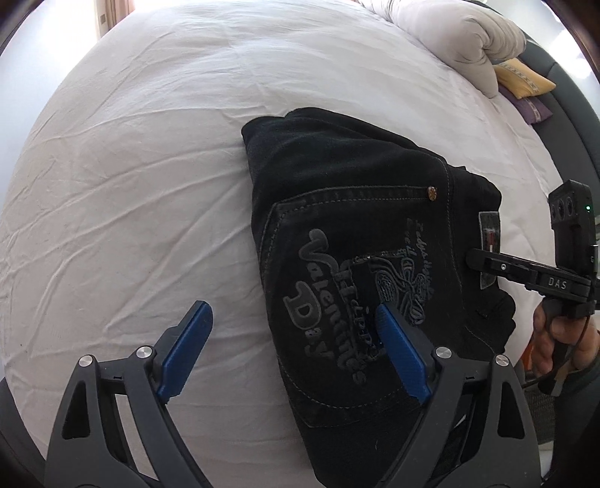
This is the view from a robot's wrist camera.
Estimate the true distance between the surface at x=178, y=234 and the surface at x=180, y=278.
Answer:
2.5 cm
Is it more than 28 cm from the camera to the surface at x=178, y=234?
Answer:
no
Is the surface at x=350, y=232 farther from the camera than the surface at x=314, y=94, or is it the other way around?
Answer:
the surface at x=314, y=94
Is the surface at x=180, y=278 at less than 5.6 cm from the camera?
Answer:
no
